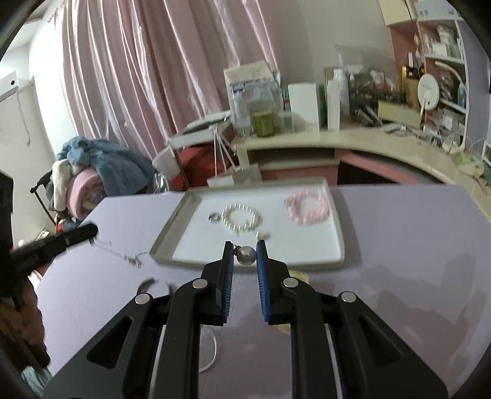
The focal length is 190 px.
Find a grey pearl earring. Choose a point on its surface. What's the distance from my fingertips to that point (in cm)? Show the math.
Where the fingertips would meet: pixel (246, 252), depth: about 12.9 cm
Grey pearl earring: pixel (245, 255), depth: about 11.9 cm
Forward = object depth - fingertip depth = 11.9 - 12.9 = -1.0 cm
Right of the fingertips: about -0.1 cm
Down from the fingertips: about 0.0 cm
Distance = sqrt(forward^2 + right^2 + down^2) = sqrt((-1.0)^2 + (-0.1)^2 + 0.0^2) = 1.0 cm
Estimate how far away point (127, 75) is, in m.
0.813
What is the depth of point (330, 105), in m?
0.597
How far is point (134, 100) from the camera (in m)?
0.911
